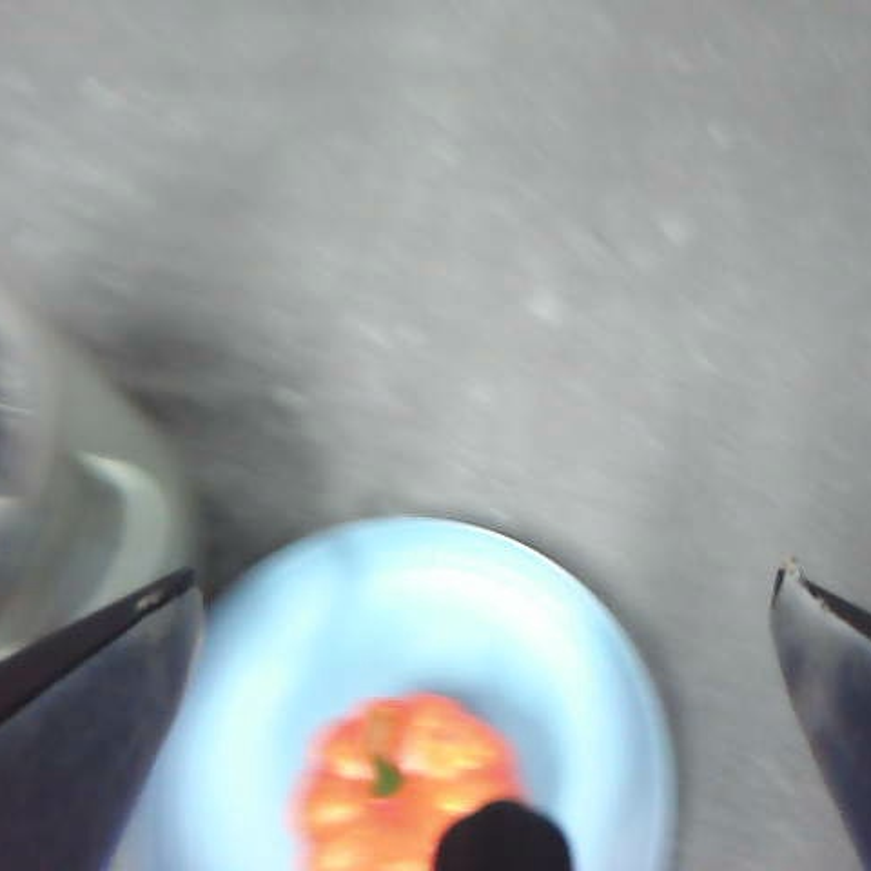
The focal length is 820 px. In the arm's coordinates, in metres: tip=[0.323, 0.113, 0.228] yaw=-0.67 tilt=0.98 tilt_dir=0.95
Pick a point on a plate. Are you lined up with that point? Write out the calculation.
Plate: pixel (440, 628)
Where the gripper would land, going straight down: (519, 802)
Offset right in the image ≈ -0.034 m
Offset up in the image ≈ 0.077 m
Image right, in the arm's axes = (cos(yaw), sin(yaw)) = (cos(-0.67), sin(-0.67)) = (0.784, -0.621)
Image up, in the arm's axes = (-sin(yaw), cos(yaw)) = (0.621, 0.784)
Move = offset right × image right + offset up × image up = -0.034 × (0.784, -0.621) + 0.077 × (0.621, 0.784) = (0.021, 0.081) m
Target = tip + move = (0.323, 0.113) + (0.021, 0.081) = (0.344, 0.194) m
Length of the move = √(0.021² + 0.081²) = 0.084 m
Lined up (within 0.02 m)? 0.084 ≥ 0.02, so no
